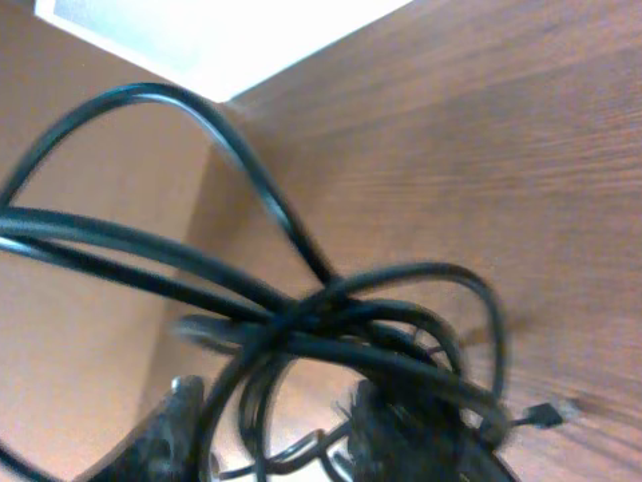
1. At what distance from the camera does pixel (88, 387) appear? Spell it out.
Seventy-nine centimetres.
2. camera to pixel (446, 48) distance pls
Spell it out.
Forty-six centimetres.
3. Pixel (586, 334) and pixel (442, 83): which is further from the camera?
Pixel (442, 83).
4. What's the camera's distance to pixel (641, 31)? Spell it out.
Thirty-one centimetres.
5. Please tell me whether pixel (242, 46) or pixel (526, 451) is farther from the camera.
Pixel (242, 46).
